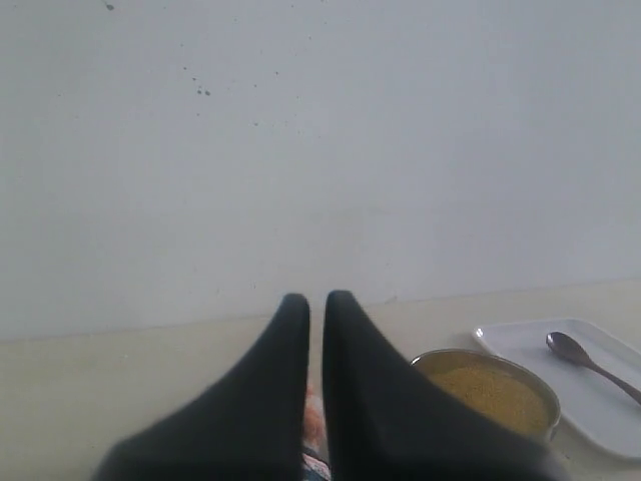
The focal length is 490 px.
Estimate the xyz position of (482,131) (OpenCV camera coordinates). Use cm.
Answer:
(24.4, -12.9, 73.7)

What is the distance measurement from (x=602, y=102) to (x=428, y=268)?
37.3 cm

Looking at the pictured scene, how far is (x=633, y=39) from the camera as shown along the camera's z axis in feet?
2.47

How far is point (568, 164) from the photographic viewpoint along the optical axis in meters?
0.80

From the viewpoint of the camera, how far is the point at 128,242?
65.1 centimetres

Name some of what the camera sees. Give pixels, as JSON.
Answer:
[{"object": "teddy bear", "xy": [313, 426]}]

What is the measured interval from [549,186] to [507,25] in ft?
0.88

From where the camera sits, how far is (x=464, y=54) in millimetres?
688

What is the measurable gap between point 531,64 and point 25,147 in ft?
2.23

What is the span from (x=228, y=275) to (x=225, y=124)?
213mm

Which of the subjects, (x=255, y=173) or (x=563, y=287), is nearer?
(x=255, y=173)

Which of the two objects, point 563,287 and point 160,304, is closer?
point 160,304

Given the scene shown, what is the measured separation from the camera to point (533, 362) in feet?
2.10

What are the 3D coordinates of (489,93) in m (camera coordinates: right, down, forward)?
(0.247, -0.181, 0.719)

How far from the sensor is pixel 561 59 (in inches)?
28.76

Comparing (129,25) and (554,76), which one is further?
(554,76)

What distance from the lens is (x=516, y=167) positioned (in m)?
0.78

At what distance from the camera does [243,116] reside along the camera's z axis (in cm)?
63.8
